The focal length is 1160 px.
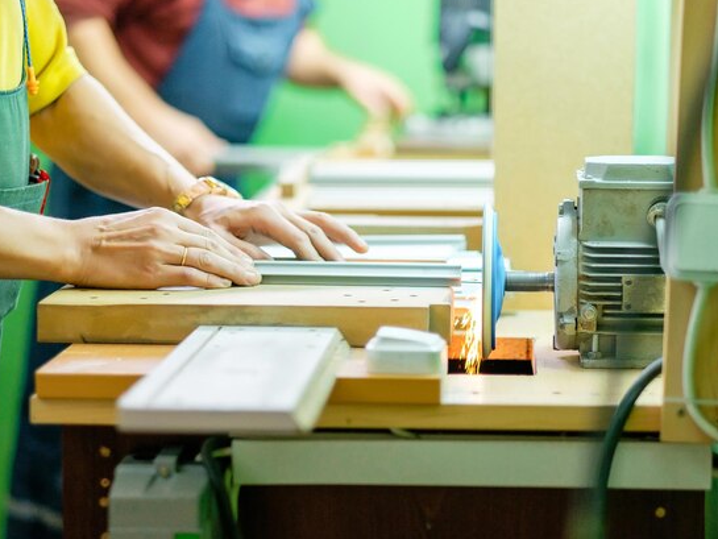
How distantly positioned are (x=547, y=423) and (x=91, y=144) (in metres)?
0.99

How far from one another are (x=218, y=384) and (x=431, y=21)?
404 centimetres

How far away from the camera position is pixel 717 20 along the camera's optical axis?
1.03 m

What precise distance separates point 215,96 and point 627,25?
208 cm

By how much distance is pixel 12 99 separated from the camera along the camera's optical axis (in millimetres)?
1639

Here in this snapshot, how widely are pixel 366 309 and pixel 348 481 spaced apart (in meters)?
0.20

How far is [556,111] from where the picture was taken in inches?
76.8

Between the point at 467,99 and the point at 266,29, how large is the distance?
782 millimetres

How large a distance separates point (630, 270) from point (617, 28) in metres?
0.78

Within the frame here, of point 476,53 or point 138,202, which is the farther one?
point 476,53

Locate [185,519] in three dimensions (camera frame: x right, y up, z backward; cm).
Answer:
(-16, -24, -110)

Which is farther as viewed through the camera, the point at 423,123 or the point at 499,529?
the point at 423,123

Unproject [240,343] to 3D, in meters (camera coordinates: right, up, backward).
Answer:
(-0.12, -0.07, -1.18)

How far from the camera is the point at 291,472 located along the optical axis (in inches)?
46.6

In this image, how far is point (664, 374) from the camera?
1.12 m

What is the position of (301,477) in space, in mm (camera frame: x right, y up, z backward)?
(-59, -211, -1183)

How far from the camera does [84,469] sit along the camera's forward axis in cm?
127

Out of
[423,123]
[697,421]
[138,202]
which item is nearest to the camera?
[697,421]

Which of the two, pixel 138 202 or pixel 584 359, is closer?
pixel 584 359

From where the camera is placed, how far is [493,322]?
1.27 metres

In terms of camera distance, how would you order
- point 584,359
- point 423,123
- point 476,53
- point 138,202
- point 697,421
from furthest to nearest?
point 423,123 > point 476,53 > point 138,202 > point 584,359 > point 697,421

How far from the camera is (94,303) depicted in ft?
4.29

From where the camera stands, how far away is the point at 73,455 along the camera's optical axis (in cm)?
126
